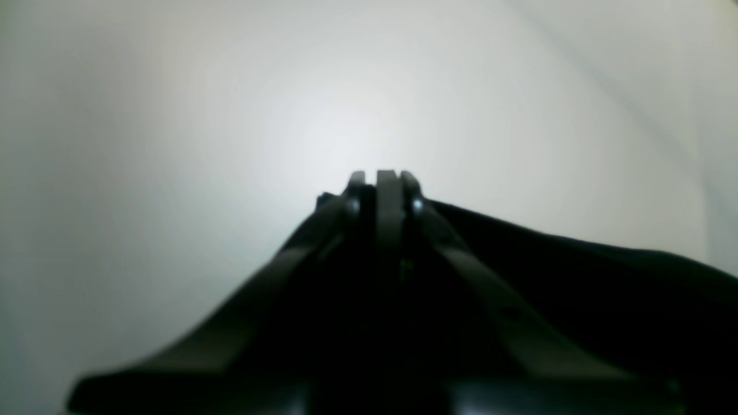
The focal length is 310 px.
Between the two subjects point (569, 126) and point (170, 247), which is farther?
point (569, 126)

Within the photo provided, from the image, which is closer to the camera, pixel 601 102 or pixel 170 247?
pixel 170 247

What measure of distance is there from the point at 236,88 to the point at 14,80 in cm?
12.6

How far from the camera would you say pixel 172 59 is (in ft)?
0.68

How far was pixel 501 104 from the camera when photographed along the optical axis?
0.24 metres

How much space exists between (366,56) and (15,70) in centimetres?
21.9

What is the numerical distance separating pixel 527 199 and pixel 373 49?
0.516ft

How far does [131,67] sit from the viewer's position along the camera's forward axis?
20.0 centimetres

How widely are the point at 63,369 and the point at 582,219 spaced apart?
31.6 cm

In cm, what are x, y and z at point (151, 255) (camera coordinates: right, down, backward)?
(-12.4, 2.5, -17.3)

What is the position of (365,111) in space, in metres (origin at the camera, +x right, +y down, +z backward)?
(-0.007, -0.069, -0.219)

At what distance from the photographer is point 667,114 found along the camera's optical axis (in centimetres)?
26.2

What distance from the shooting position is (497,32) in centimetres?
26.0

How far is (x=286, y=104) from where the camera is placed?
8.34 inches

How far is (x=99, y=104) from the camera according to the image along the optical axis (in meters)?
0.19

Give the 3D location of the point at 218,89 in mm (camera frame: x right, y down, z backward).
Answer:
(-104, -81, -207)

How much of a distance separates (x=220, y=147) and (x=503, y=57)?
0.740 feet

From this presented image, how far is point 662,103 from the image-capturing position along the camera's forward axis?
26.5 cm

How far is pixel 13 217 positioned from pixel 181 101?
0.11m

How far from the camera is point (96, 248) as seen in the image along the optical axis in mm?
169
